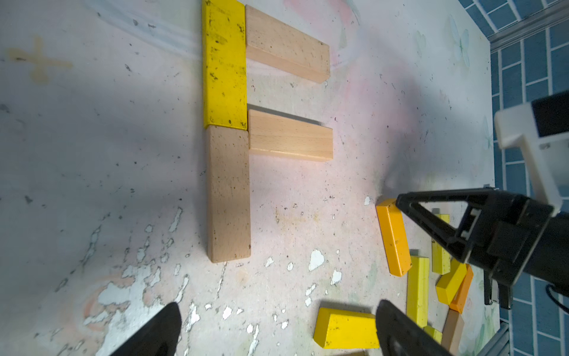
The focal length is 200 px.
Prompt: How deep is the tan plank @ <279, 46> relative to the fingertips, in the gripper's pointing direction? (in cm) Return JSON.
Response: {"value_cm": 13.7}

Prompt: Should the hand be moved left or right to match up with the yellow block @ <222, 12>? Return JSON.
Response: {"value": "left"}

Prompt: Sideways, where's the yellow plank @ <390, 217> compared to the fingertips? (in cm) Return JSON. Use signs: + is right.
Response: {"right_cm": 13.4}

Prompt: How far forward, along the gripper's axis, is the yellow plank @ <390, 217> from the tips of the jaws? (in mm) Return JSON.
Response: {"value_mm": 137}

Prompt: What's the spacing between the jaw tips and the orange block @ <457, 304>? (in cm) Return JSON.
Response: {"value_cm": 41.7}

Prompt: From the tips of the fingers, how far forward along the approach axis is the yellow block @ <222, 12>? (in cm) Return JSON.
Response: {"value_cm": 11.9}

